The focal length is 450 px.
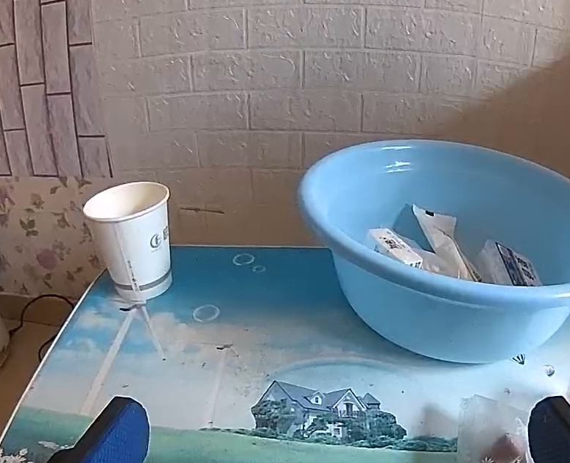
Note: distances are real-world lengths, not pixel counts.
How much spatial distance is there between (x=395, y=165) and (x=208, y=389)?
264 millimetres

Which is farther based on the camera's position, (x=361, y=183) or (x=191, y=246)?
(x=191, y=246)

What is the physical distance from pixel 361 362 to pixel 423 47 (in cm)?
58.6

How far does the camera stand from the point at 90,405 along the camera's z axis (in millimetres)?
273

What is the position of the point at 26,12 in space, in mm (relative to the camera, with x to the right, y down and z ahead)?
(-530, -445, 731)

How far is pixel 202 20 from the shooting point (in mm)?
718

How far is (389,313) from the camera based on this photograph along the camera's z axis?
0.931ft

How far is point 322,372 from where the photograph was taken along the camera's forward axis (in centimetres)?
29.6

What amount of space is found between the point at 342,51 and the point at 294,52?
80 mm

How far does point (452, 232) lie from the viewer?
43.1cm

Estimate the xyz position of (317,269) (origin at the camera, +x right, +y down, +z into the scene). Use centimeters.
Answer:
(2.9, 3.4, 40.5)

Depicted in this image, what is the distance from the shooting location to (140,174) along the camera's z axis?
0.886 metres

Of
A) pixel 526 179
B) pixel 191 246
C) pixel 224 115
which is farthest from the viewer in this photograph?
pixel 224 115

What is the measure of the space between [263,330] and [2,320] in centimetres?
104.7

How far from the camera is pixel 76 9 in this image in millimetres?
724

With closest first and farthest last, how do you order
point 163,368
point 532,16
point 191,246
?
point 163,368, point 191,246, point 532,16

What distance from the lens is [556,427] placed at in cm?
8.1

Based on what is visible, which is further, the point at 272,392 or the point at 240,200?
the point at 240,200

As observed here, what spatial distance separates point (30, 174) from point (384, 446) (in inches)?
38.39

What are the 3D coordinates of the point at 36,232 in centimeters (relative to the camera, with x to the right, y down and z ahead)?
(-61.7, -0.9, 100.3)

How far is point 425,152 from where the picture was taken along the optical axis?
1.380ft

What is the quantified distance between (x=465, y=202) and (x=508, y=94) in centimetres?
41.0

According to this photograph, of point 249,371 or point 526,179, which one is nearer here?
point 249,371
